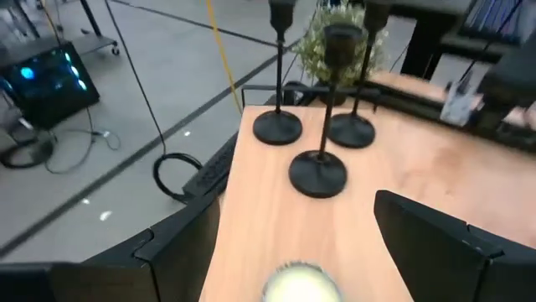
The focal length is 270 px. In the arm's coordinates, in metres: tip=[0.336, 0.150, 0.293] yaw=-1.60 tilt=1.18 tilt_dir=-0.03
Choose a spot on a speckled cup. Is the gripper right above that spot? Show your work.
Speckled cup: at (315, 268)
Where the gripper would land: below the picture
Offset right in the picture ≈ 0.023 m
Offset up in the picture ≈ 0.028 m
Picture right, in the arm's axes = (cos(yaw), sin(yaw)) = (cos(-1.60), sin(-1.60)) = (-0.029, -1.000)
Picture up, in the arm's axes = (-sin(yaw), cos(yaw)) = (1.000, -0.029)
Move = offset right · picture right + offset up · picture up = 0.023 · (-0.029, -1.000) + 0.028 · (1.000, -0.029) = (0.027, -0.024) m
Target = tip + move = (0.336, 0.150) + (0.027, -0.024) = (0.363, 0.126) m
Length of the move = √(0.027² + (-0.024)²) = 0.036 m
Lined up (within 0.02 m)? 0.036 ≥ 0.02, so no
